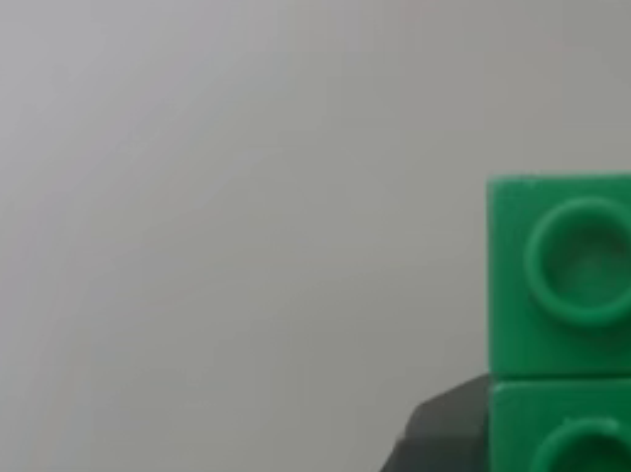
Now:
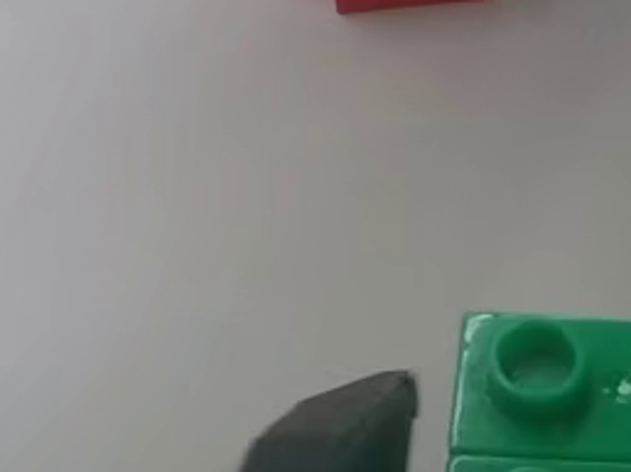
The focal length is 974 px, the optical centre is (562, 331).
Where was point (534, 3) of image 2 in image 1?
out of view
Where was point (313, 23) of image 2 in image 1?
out of view
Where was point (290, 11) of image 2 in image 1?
out of view
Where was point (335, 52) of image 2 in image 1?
out of view
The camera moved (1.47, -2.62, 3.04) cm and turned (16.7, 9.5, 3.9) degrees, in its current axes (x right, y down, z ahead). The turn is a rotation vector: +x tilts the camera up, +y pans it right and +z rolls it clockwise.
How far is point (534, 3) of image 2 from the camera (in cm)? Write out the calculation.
In image 1: out of view, so can't triangulate
Depth by eye ≈ 19.3 cm
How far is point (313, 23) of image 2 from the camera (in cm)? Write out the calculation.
In image 1: out of view, so can't triangulate
Depth by eye ≈ 19.1 cm
